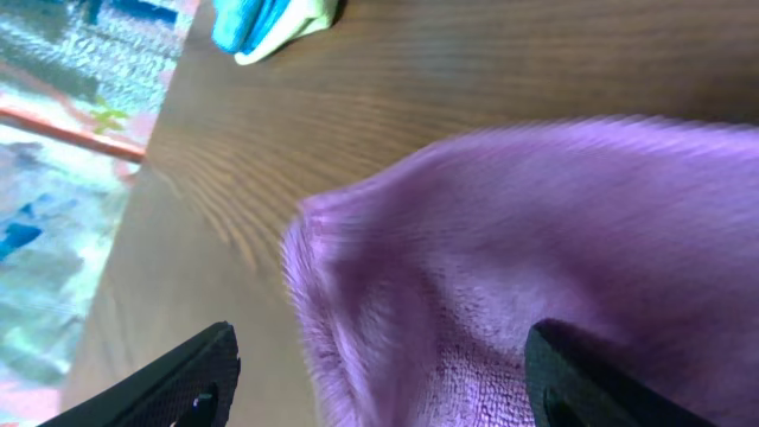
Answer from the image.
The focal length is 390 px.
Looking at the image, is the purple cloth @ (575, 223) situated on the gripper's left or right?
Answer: right
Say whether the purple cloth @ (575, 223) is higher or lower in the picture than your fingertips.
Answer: higher
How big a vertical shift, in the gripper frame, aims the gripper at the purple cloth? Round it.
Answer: up by 0.02 m
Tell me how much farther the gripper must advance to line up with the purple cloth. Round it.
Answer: 0.03 m
